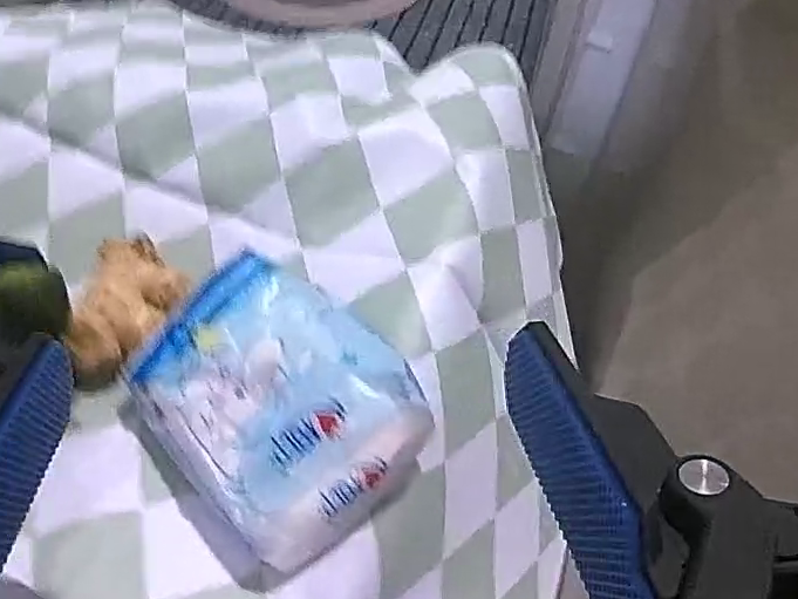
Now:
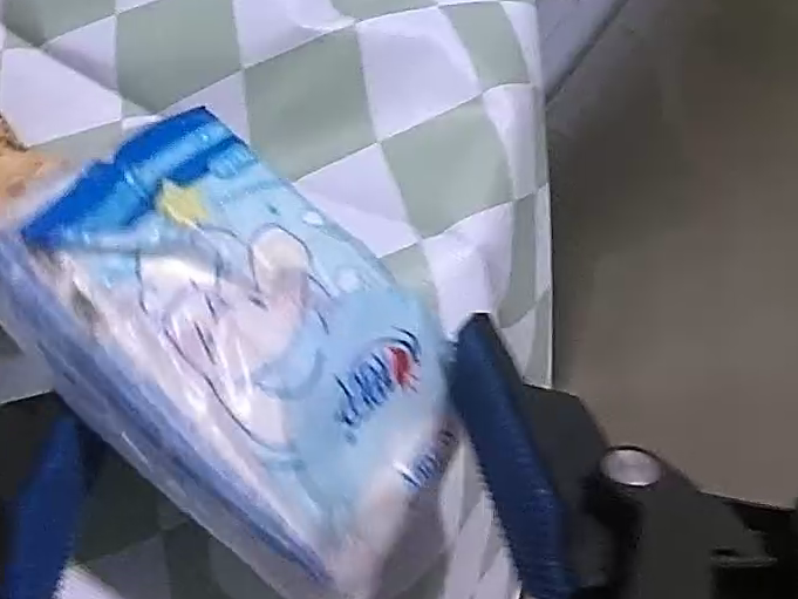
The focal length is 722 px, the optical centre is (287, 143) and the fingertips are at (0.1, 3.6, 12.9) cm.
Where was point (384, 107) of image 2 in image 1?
[384, 185]
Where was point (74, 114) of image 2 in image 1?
[179, 223]
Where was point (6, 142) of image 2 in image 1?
[142, 251]
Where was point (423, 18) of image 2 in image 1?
[409, 117]
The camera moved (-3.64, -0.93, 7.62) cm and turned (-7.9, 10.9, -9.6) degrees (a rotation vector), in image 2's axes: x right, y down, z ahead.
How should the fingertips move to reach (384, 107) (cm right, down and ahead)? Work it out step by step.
Match in image 1: (384, 185)
Lens distortion: small
With the camera's turn undone = (384, 185) rotated by (7.9, -10.9, 9.6) degrees = (247, 90)
Parallax in x = 247 - 384 = -137 px
Pixels from centre = 247 - 287 = -40 px
Depth = (focal length · move right - pixels from centre · move ahead) / parallax = (722 · (-3.64) - (-40) · 7.62) / (-137) = (-2628.08 - (-304.8)) / (-137) = -2323.28 / (-137) = 17.0 cm
Right of the camera = (x - centre x) · depth / focal length = (384 - 287) · 17.0 / 722 = 2.3 cm
Down from the camera = (y - centre y) · depth / focal length = (107 - 143) · 17.0 / 722 = -0.8 cm
Offset = (right, down, depth) - fingertips = (2.3, -0.8, 17.0) - (0.1, 3.6, 12.9) = (2.2, -4.4, 4.1) cm
If I closed now, would that point be between the fingertips? no
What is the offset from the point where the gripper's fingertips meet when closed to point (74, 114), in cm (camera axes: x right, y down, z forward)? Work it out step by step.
Match in image 1: (179, 223)
Lens distortion: too large to triangulate
Estimated depth ≈ 16.0 cm
Right of the camera ≈ -4.9 cm
Down from the camera ≈ -0.7 cm
Offset = (right, down, depth) - fingertips = (-4.9, -0.7, 16.0) - (0.1, 3.6, 12.9) = (-5.0, -4.3, 3.1) cm
If I closed now, would that point be between the fingertips? no
